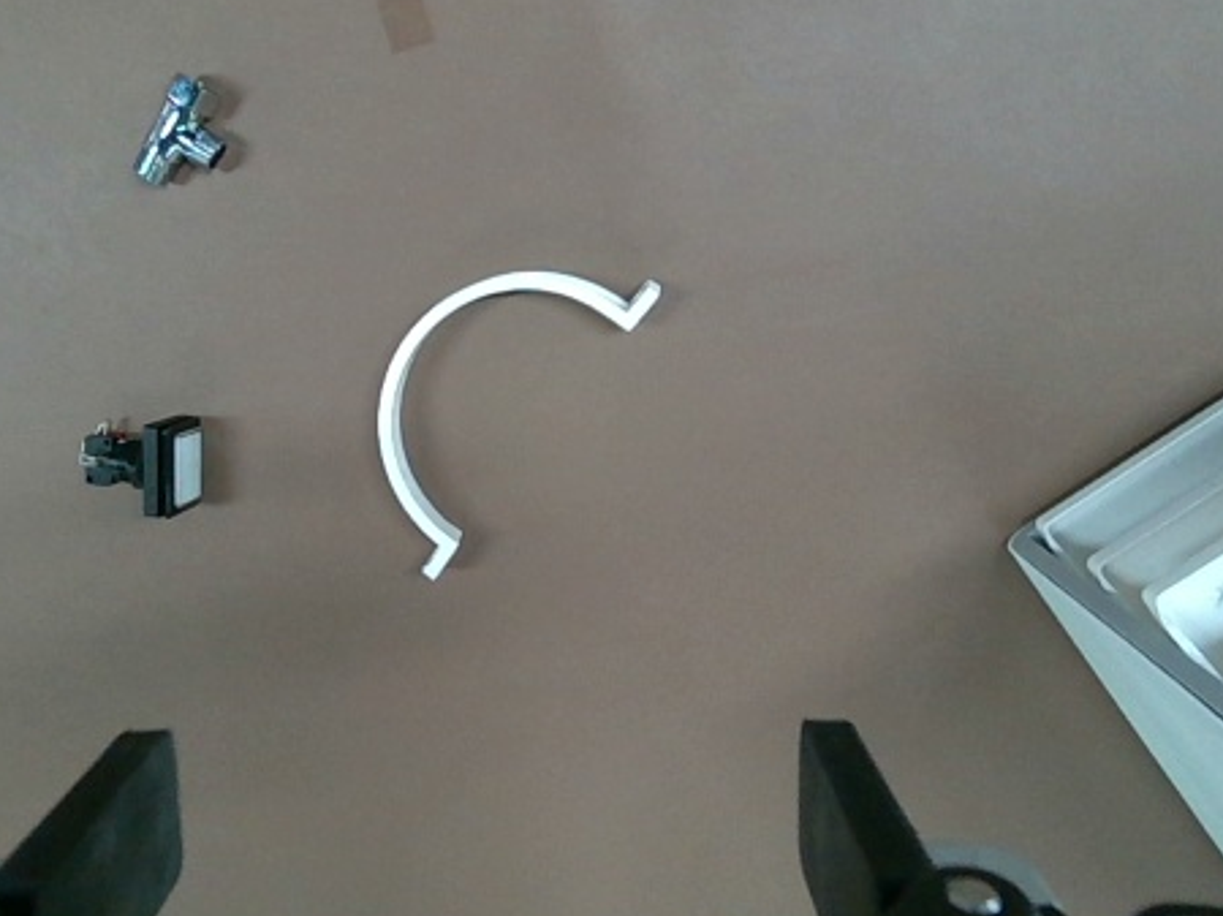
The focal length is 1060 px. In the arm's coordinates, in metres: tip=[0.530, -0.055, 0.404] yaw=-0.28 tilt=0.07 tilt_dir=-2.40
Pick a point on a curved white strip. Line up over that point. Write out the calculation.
Curved white strip: at (621, 311)
Spot straight below the gripper: (569, 352)
Error right in the image: about 0.027 m
Error up in the image: about 0.024 m
Image right, in the arm's axes = (cos(yaw), sin(yaw)) = (cos(-0.28), sin(-0.28)) = (0.961, -0.276)
Image up, in the arm's axes = (-sin(yaw), cos(yaw)) = (0.276, 0.961)
Move = error right * image right + error up * image up = 0.027 * (0.961, -0.276) + 0.024 * (0.276, 0.961) = (0.033, 0.016) m
Target = tip + move = (0.530, -0.055) + (0.033, 0.016) = (0.563, -0.039) m
Distance to move = sqrt(0.033^2 + 0.016^2) = 0.037 m
Lined up already (within 0.02 m)? 0.037 >= 0.02, so no
